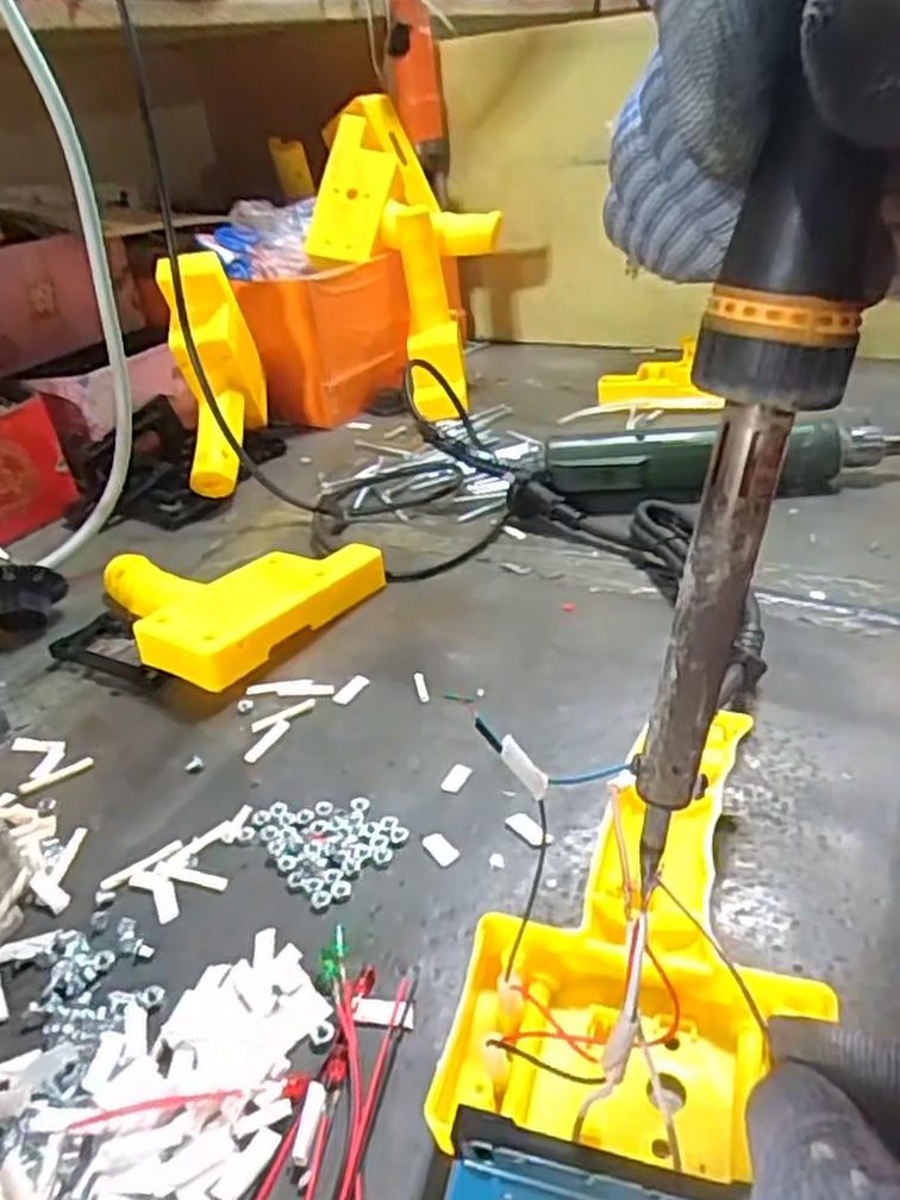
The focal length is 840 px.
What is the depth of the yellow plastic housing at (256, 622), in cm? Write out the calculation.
Opposite edges: (105, 594), (385, 583)
Actual span ≈ 15.5 cm
Apparent span = √((385 - 105)² + (594 - 583)²) = 280 px
Distance = focal length · actual span / apparent span = 840 · 15.5 / 280 = 46.5 cm
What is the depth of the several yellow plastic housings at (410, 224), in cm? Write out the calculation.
Opposite edges: (358, 97), (449, 419)
Actual span ≈ 28.5 cm
Apparent span = √((449 - 358)² + (419 - 97)²) = 335 px
Distance = focal length · actual span / apparent span = 840 · 28.5 / 335 = 71.5 cm
